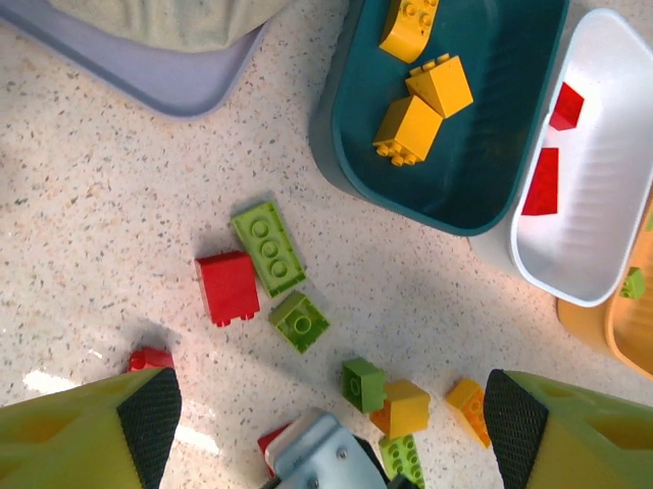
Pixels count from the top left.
Toward the green square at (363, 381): must the green brick at (261, 233) shift left or right in the frame?
a) right
b) left
a
Could you check if the green brick at (261, 233) is to the left or right of the dark teal plastic tray at (459, 193) in this image?
a) left
b) right
a
Is the yellow studded plastic brick at (404, 138) too wide for a parallel gripper with a 10 centimetres stroke?
a) Yes
b) No
b
right or left: where does the green brick at (261, 233) have to go to get to the yellow studded plastic brick at (404, 138)?
a) right
b) left
a
Looking from the green brick at (261, 233) in the image, is the yellow studded plastic brick at (404, 138) up or down?
a) up
b) down
a
The green square doesn't move. Which direction in the frame, up or down, does the yellow studded plastic brick at (404, 138) have to travel to reach it?
a) up
b) down
b
Taking the green square as the starting point, is the dark teal plastic tray at (459, 193) up or down in the frame?
a) down
b) up
b
